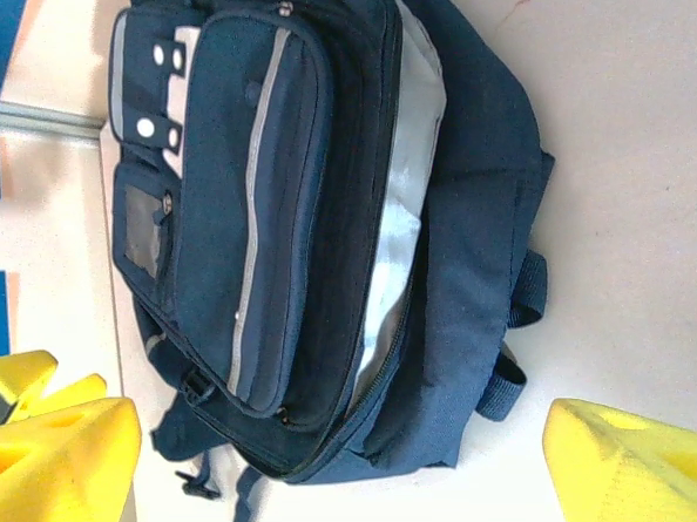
What's the camera depth reading for point (295, 122)? -> ~0.226m
Which is nearer in depth, point (439, 493) or point (623, 195)? -> point (623, 195)
Tell me which of point (593, 295) and point (266, 21) sits nearer to the lens. -> point (593, 295)
What distance is point (570, 96) from the camera at? -> ~0.213m
Length of the straight line joining point (570, 96) and point (439, 493)? -> ~0.224m
What is the depth value of point (176, 234)? -> ~0.374m
